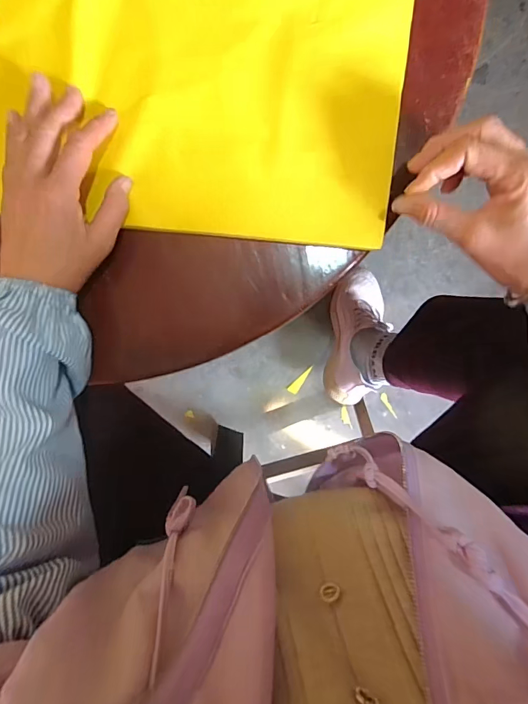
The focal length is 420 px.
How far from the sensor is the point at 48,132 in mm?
300

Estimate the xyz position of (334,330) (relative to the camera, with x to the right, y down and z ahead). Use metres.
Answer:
(0.138, -0.047, 0.837)

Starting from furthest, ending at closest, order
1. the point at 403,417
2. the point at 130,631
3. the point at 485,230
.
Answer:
the point at 403,417 → the point at 485,230 → the point at 130,631

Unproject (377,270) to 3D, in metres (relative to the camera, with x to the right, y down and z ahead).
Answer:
(0.233, -0.174, 0.862)

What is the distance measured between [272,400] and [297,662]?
688 mm

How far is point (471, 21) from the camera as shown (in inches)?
13.24

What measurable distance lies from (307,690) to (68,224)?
1.038 ft

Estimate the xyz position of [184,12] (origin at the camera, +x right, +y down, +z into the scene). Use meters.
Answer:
(-0.067, -0.286, 0.322)

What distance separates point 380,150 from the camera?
1.109ft

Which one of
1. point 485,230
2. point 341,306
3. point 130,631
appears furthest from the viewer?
point 341,306

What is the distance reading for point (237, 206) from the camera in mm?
356

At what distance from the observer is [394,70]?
32.7 centimetres

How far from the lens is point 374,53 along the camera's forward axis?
32.5 cm

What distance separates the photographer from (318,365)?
2.901ft

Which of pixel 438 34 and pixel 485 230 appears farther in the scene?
pixel 438 34

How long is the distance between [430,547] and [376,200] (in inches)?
10.07

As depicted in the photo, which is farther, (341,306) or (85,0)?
(341,306)

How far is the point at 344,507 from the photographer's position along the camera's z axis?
0.910ft

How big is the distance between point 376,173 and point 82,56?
0.27 meters

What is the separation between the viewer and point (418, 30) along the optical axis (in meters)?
0.34

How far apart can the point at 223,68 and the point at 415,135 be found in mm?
175

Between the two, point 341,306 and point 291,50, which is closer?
point 291,50

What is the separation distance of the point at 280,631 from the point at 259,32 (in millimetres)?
422
